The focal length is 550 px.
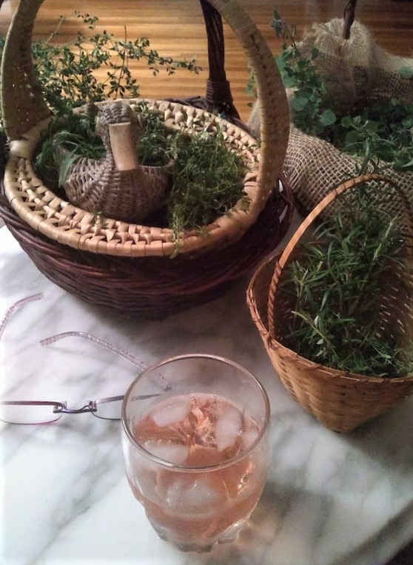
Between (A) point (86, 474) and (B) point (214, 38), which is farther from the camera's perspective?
(B) point (214, 38)

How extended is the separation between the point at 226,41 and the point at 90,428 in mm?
2189

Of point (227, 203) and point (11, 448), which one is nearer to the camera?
point (11, 448)

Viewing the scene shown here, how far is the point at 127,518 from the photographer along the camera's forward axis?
461 mm

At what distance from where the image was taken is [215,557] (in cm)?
44

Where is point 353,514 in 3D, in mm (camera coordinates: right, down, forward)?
(124, 196, 468)

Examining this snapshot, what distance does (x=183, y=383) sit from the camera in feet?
1.65

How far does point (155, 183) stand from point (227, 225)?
10 cm

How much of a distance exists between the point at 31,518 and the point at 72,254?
262mm

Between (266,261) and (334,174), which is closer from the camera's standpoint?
(266,261)

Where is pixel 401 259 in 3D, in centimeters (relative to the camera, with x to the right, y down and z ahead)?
(20, -2, 57)

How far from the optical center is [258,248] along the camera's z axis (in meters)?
0.62

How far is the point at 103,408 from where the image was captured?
21.5 inches

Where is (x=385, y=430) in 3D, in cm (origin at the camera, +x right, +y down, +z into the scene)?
(17, 14, 53)

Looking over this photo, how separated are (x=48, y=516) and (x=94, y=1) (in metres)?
2.94

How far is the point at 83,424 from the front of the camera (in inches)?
21.0

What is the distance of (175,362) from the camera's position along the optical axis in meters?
0.48

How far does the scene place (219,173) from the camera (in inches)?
25.0

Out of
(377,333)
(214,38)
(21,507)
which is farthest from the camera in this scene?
(214,38)

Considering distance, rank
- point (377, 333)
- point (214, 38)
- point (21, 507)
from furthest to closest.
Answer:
point (214, 38) → point (377, 333) → point (21, 507)

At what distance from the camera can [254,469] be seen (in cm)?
41

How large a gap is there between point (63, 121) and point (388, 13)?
8.62 ft

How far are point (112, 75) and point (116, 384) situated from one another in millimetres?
459
